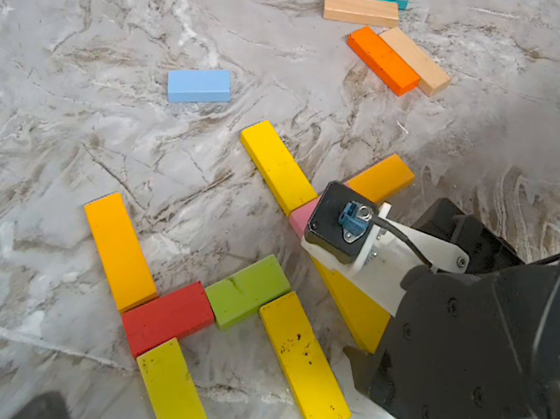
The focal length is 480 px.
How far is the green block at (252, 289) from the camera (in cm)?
34.6
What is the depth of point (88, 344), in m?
0.342
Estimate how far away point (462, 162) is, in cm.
47.1
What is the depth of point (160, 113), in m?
0.459
